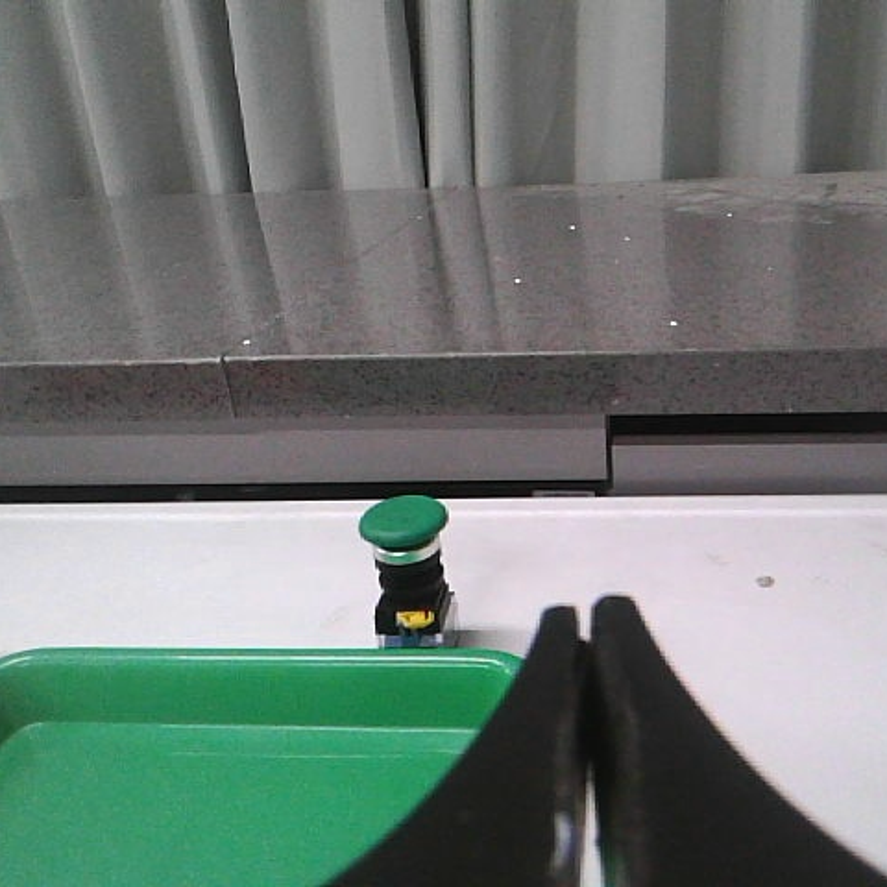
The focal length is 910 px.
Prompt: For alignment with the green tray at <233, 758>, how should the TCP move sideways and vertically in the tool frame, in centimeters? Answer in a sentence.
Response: The horizontal and vertical correction to target the green tray at <233, 758> is 14.6 centimetres left and 18.9 centimetres down.

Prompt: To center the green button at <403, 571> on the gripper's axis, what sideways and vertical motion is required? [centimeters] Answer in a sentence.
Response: To line the gripper up with the green button at <403, 571> in its own frame, it should move 8.1 centimetres left and 12.8 centimetres down.

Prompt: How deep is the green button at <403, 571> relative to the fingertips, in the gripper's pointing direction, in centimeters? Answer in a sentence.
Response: Projected onto the approach axis, the distance from the fingertips to the green button at <403, 571> comes to 24.7 centimetres.

